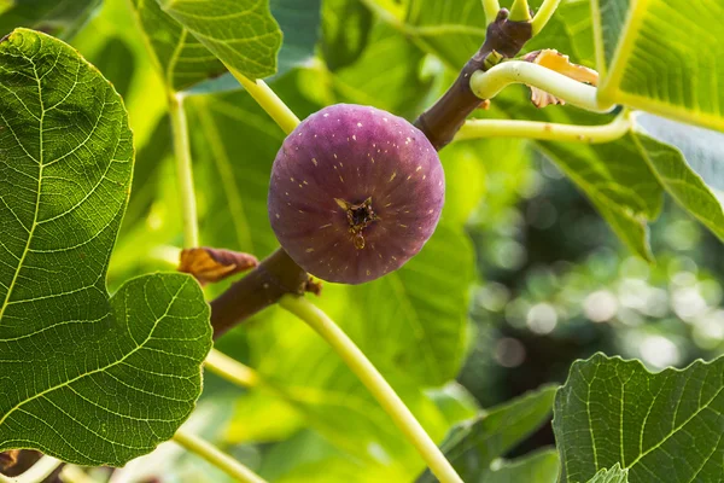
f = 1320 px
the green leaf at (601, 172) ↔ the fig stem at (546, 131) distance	0.097 m.
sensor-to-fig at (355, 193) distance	0.325 m.
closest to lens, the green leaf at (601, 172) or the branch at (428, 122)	The branch.
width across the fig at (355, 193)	0.044 m.
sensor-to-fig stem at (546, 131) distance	0.380 m.
